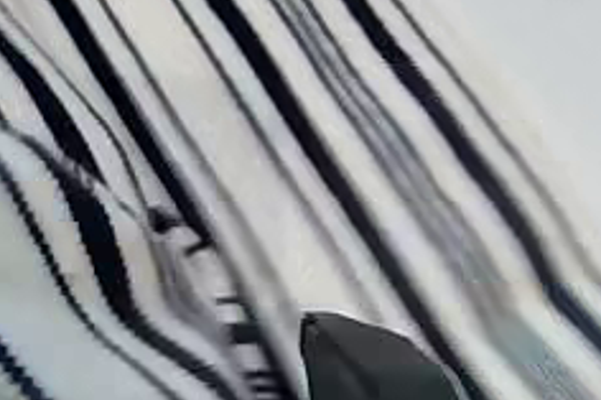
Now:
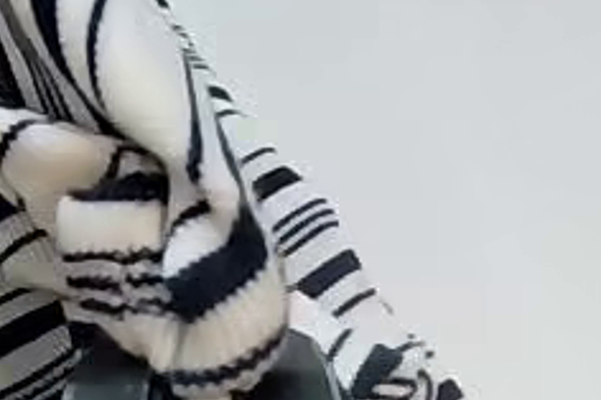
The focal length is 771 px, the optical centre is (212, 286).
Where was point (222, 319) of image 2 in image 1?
moved
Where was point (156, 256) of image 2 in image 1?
moved
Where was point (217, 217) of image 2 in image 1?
moved
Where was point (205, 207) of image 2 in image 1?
moved
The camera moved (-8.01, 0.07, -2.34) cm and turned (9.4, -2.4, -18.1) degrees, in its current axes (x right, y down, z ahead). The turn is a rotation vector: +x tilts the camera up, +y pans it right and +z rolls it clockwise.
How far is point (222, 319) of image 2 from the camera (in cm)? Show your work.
Match in image 1: it moved, so can't triangulate
Depth by eye ≈ 6.9 cm
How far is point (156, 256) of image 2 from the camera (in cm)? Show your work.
Match in image 1: it moved, so can't triangulate
Depth by eye ≈ 7.2 cm
